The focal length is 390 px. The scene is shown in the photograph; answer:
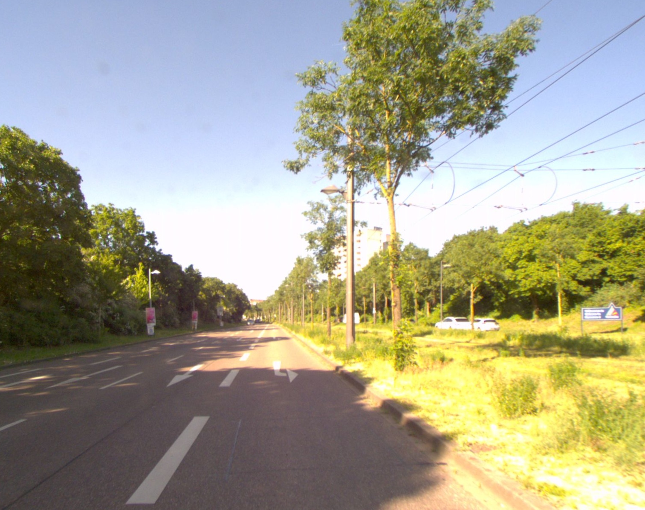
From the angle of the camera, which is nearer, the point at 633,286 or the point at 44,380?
the point at 44,380

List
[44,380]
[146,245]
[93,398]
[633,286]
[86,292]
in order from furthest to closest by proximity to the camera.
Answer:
1. [146,245]
2. [633,286]
3. [86,292]
4. [44,380]
5. [93,398]

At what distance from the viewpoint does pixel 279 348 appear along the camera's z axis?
68.8 feet

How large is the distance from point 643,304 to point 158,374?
41101 millimetres

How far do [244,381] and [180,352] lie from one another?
1141 cm

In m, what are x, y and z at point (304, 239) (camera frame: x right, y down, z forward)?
(-1.23, -0.80, 22.71)

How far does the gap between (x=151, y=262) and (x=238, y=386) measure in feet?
136

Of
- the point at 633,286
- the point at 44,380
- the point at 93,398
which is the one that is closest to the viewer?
the point at 93,398

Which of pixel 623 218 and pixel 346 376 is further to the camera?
pixel 623 218

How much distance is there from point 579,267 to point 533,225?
7130mm

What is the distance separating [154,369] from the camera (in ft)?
42.3

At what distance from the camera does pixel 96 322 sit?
93.9ft

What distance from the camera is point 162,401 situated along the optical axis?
7.46m

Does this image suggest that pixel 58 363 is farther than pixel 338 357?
Yes

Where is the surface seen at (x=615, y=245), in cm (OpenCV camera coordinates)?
(2639, -37, 4063)

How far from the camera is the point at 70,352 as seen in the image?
18127 mm

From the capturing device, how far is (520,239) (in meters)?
44.4

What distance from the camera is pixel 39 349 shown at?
19131 millimetres

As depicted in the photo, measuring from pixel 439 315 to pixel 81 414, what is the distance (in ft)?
204

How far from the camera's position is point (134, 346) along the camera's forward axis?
25618 mm

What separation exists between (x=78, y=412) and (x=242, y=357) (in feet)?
33.2

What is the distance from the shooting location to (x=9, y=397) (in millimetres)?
7892

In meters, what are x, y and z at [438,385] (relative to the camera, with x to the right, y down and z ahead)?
(2.26, 2.63, 7.84)
